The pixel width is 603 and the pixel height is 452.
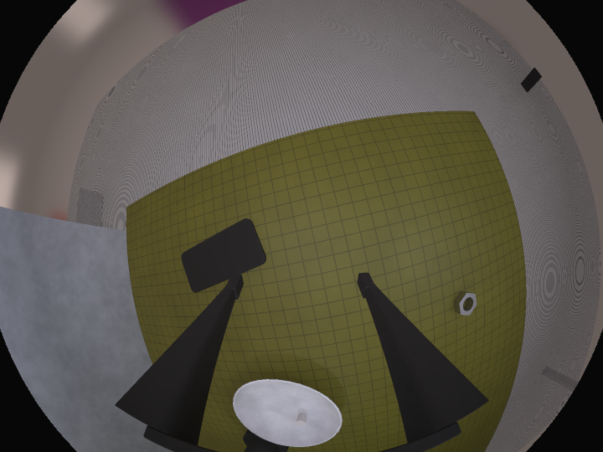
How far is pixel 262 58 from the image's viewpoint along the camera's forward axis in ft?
4.45

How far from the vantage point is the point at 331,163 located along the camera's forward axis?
0.27m

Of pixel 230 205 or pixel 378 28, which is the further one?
pixel 378 28

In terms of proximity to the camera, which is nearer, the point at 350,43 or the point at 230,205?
the point at 230,205

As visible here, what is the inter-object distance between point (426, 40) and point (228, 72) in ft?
6.92

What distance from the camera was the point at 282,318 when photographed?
0.25 m

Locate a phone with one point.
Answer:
[224,255]

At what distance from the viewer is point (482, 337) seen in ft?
0.62

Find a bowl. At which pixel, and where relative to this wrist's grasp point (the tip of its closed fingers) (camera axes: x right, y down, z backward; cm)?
(281,411), offset (-3.2, 26.9, -8.6)

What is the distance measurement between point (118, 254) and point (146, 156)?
1.54 m

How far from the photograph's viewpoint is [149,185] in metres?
1.36

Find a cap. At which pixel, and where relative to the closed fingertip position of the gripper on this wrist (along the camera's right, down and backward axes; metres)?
[301, 419], offset (0.001, 0.261, -0.063)

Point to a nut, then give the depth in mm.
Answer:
(469, 303), 201 mm

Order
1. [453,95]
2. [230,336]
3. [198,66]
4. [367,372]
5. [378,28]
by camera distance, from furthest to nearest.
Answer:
[198,66]
[378,28]
[453,95]
[230,336]
[367,372]

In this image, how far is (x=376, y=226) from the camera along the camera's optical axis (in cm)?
24.8

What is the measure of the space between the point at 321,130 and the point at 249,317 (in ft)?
0.98

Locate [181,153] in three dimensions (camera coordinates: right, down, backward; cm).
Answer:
(-97.5, -58.8, -132.9)

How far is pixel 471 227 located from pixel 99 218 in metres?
2.91

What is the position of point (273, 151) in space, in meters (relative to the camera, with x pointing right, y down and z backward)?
(-0.043, -0.115, -0.287)

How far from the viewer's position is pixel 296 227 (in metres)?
0.27

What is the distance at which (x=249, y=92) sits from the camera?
1.30 metres
